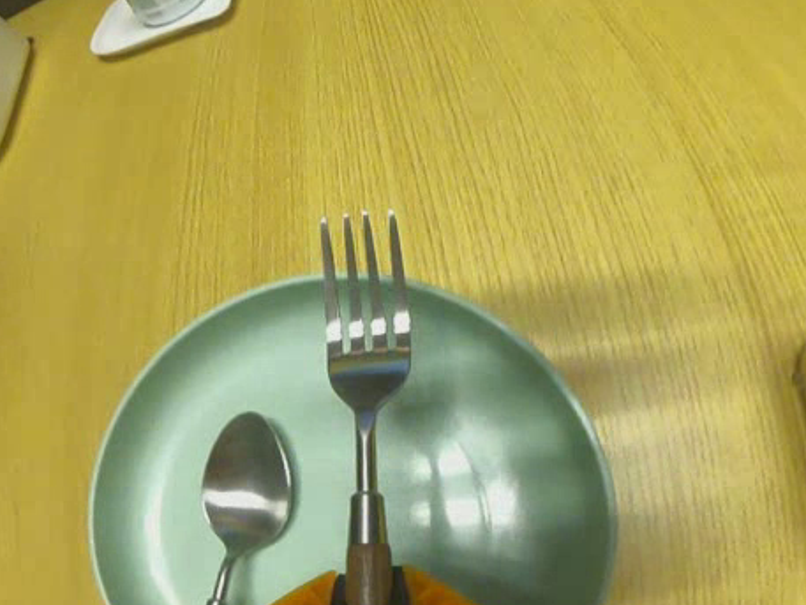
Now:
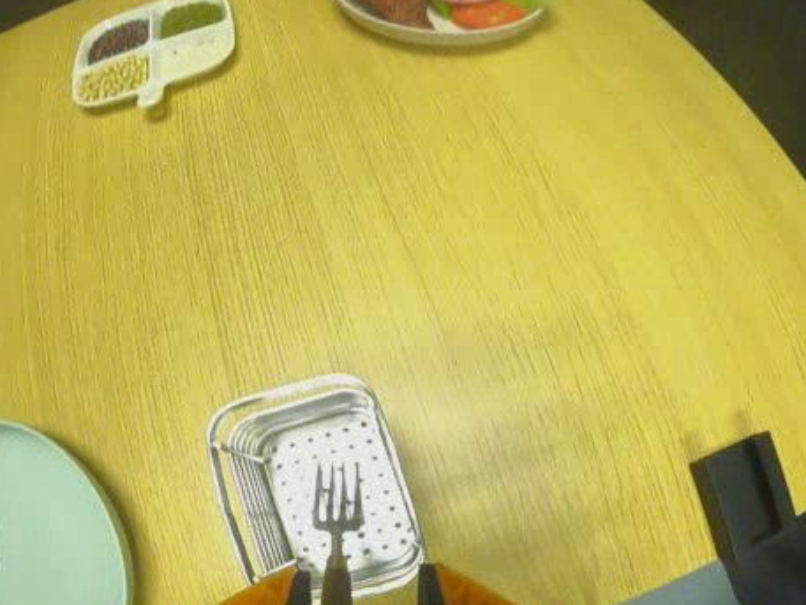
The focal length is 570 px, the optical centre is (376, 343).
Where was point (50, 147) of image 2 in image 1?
out of view
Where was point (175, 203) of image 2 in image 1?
[613, 55]
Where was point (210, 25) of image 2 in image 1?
out of view
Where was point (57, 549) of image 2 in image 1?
[430, 516]
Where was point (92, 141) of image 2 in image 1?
out of view
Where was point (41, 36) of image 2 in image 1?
out of view
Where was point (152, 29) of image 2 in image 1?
out of view
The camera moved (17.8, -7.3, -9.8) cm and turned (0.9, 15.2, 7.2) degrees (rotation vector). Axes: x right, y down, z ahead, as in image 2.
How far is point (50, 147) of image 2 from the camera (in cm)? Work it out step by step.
Same point in image 1: out of view, so can't triangulate
Depth: about 40.0 cm
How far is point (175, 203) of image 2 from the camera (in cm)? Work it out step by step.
Same point in image 1: (613, 55)
Lens distortion: too large to triangulate
Depth: about 37.5 cm
